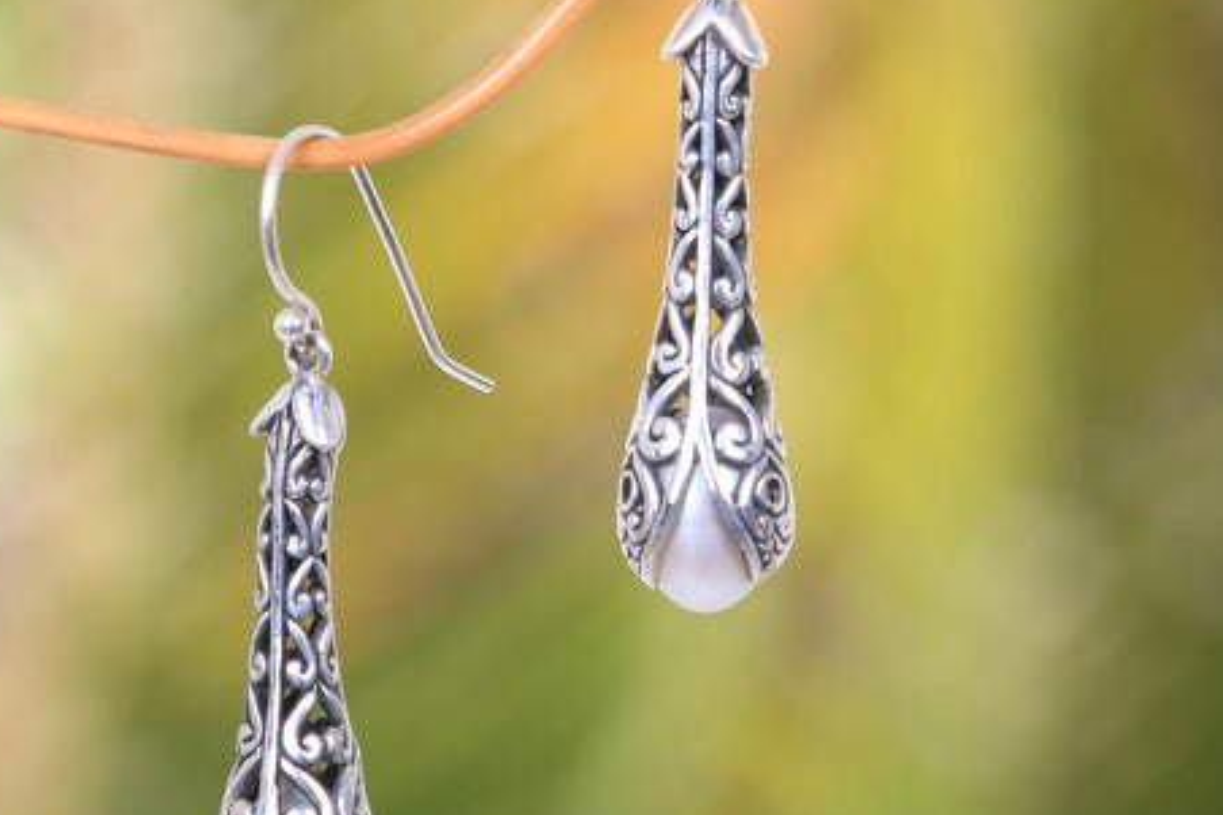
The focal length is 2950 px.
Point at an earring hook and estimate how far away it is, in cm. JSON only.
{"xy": [388, 245], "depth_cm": 17.0}
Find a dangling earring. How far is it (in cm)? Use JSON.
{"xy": [296, 678], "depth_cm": 16.7}
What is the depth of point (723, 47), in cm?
16.8
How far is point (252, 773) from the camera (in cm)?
16.8
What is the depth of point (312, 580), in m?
0.168
